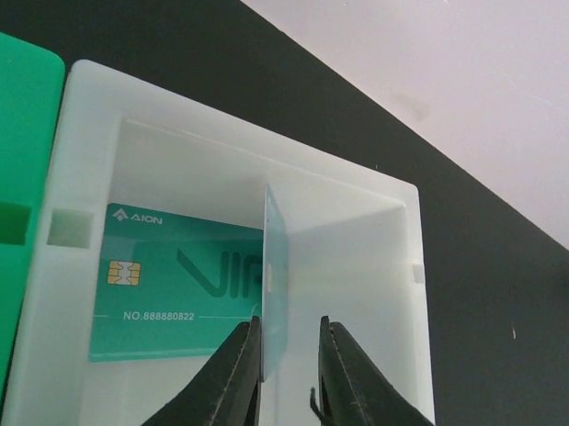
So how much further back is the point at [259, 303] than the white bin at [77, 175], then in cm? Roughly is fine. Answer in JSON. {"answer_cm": 10}
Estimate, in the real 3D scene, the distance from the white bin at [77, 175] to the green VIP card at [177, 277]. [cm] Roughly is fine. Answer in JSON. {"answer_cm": 8}
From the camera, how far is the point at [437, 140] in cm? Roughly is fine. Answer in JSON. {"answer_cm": 31}
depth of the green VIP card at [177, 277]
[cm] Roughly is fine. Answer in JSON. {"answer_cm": 14}
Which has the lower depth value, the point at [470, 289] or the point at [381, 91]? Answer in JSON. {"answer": "point at [381, 91]"}
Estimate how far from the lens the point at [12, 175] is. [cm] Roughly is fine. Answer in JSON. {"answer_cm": 6}
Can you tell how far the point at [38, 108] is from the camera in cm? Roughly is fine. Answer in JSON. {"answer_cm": 7}
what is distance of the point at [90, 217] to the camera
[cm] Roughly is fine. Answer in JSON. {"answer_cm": 7}
